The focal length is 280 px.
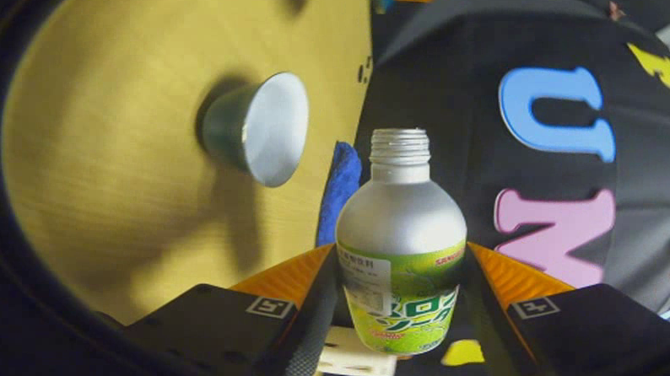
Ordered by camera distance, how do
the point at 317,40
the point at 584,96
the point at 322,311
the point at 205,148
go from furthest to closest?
the point at 584,96, the point at 317,40, the point at 205,148, the point at 322,311

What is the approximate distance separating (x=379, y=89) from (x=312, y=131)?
0.315m

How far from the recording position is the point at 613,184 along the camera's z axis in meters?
0.372

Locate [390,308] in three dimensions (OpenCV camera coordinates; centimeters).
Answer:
(2.2, 6.7, 11.7)

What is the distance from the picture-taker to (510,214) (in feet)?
1.588

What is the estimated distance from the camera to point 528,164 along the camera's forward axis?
1.548 feet

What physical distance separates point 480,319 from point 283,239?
0.268 meters

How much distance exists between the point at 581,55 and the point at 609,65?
0.096m

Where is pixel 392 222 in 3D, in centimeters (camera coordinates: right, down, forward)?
(2.3, 1.6, 10.6)

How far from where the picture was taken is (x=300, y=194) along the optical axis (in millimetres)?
368

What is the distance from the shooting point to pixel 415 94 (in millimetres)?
554

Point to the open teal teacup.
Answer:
(256, 128)

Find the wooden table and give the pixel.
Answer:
[113, 92]

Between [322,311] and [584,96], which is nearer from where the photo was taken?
[322,311]

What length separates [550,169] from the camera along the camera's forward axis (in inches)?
17.65

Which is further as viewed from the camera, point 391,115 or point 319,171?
point 391,115

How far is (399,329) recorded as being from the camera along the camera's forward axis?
0.120 meters

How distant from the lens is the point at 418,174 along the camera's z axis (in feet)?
0.370

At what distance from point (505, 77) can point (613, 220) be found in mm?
476
